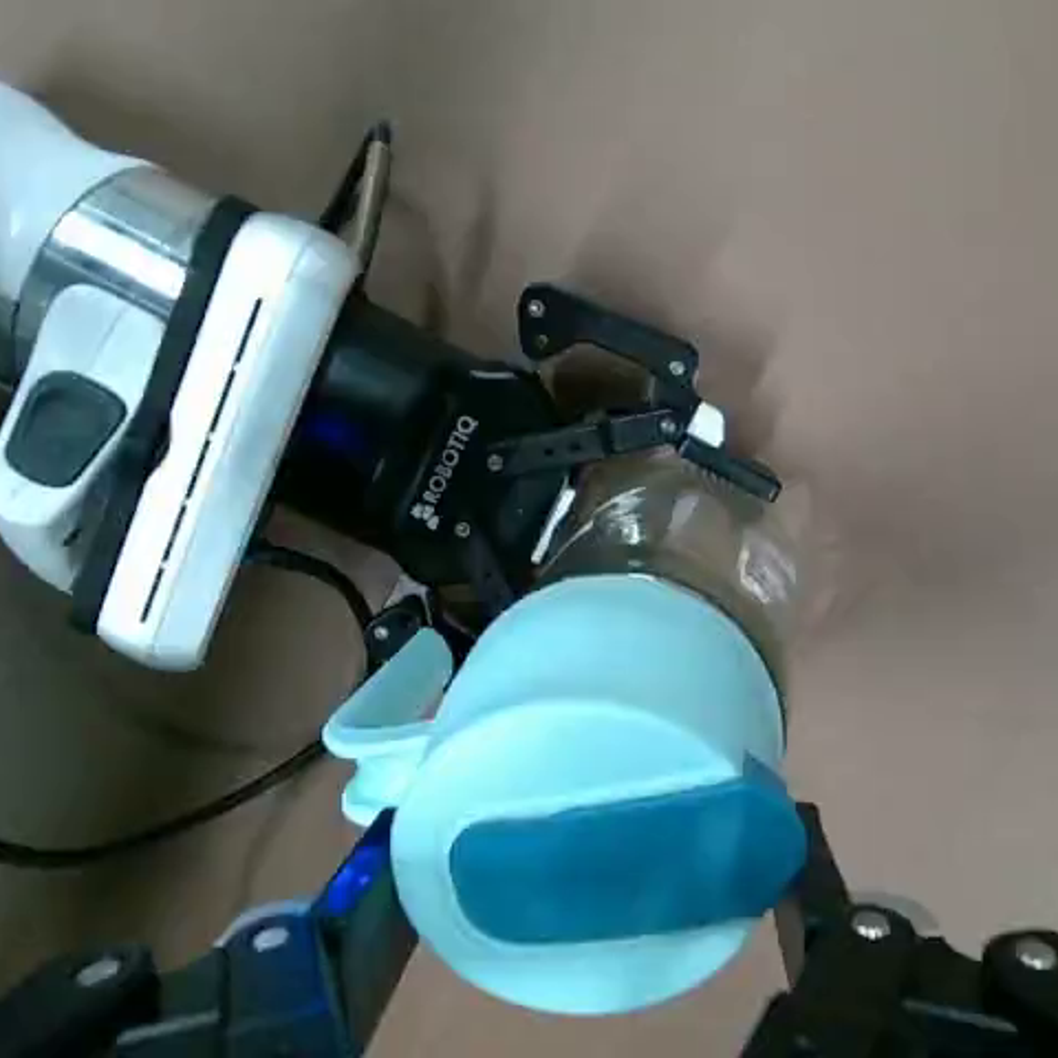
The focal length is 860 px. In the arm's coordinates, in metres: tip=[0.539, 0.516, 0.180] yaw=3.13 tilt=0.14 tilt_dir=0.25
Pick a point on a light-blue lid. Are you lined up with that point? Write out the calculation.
Light-blue lid: pixel (594, 816)
Spot straight below the gripper: (601, 831)
Offset right in the picture ≈ 0.006 m
Offset up in the picture ≈ 0.019 m
Picture right, in the arm's axes = (cos(yaw), sin(yaw)) = (cos(3.13), sin(3.13)) = (-1.000, 0.012)
Picture up, in the arm's axes = (-sin(yaw), cos(yaw)) = (-0.012, -1.000)
Move = offset right · picture right + offset up · picture up = 0.006 · (-1.000, 0.012) + 0.019 · (-0.012, -1.000) = (-0.006, -0.019) m
New position = tip + move = (0.539, 0.516) + (-0.006, -0.019) = (0.533, 0.497) m
Distance to move = √((-0.006)² + (-0.019)²) = 0.01992 m
Lined up (within 0.02 m)? 0.01992 < 0.02, so yes
